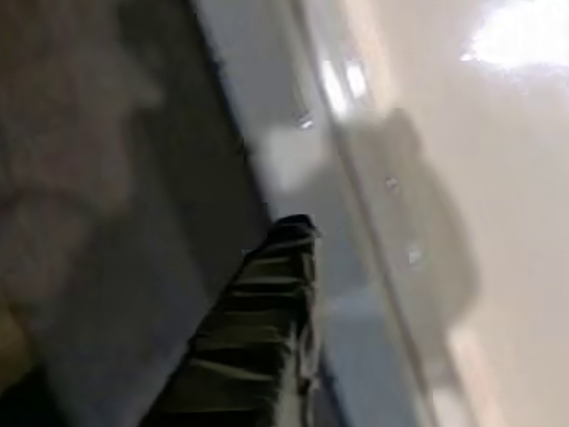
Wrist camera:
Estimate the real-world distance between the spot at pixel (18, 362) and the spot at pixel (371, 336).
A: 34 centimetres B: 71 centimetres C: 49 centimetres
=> C
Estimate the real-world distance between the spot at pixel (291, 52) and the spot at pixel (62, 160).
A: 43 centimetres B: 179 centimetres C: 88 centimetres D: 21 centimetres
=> A
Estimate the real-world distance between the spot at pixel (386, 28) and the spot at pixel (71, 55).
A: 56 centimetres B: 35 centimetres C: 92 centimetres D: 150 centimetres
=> B
